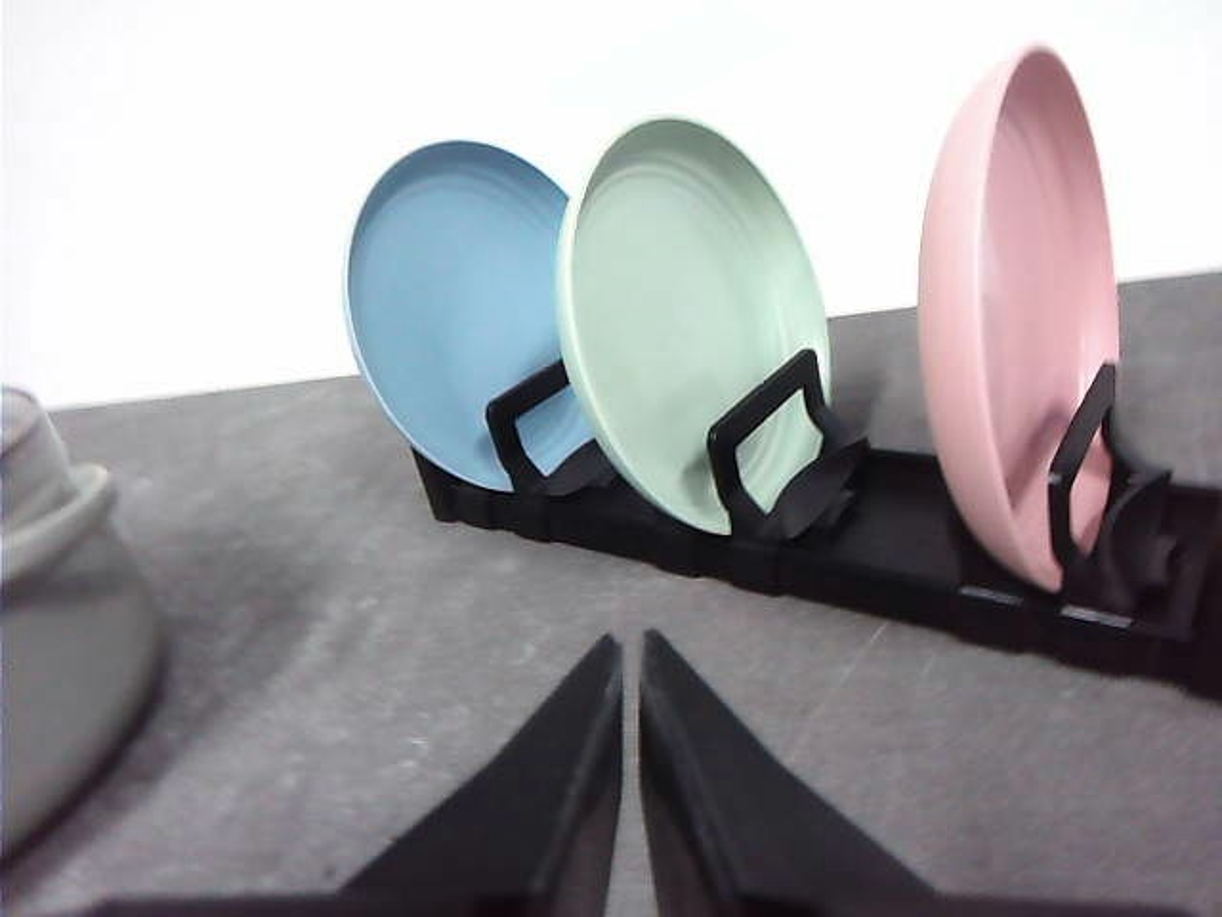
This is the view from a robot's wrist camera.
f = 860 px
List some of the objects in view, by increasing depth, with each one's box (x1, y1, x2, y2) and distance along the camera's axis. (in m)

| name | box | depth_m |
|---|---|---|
| gray container | [0, 388, 162, 858] | 0.336 |
| pink plate | [918, 48, 1119, 590] | 0.360 |
| black dish rack | [414, 350, 1222, 699] | 0.419 |
| light green plate | [558, 120, 831, 533] | 0.436 |
| blue plate | [346, 141, 592, 491] | 0.495 |

